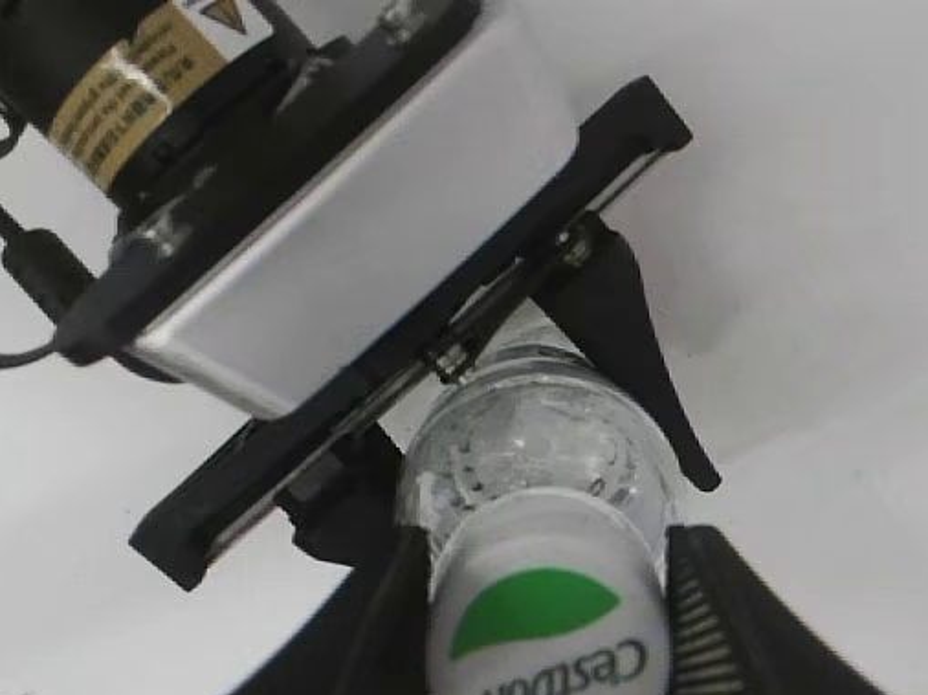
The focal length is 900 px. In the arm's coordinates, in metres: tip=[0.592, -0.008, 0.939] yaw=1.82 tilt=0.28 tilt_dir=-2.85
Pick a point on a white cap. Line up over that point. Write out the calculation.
White cap: pixel (547, 633)
Going straight down, the gripper lands at: (551, 595)
Offset right in the picture ≈ -0.001 m
Offset up in the picture ≈ 0.001 m
Picture right, in the arm's axes = (cos(yaw), sin(yaw)) = (cos(1.82), sin(1.82)) = (-0.247, 0.969)
Picture up, in the arm's axes = (-sin(yaw), cos(yaw)) = (-0.969, -0.247)
Move = offset right × picture right + offset up × picture up = -0.001 × (-0.247, 0.969) + 0.001 × (-0.969, -0.247) = (-0.001, -0.001) m
Goal = tip + move = (0.592, -0.008) + (-0.001, -0.001) = (0.591, -0.009) m
Distance to move = √((-0.001)² + (-0.001)²) = 0.001 m
Lined up to begin with (within 0.02 m)? 0.001 < 0.02, so yes
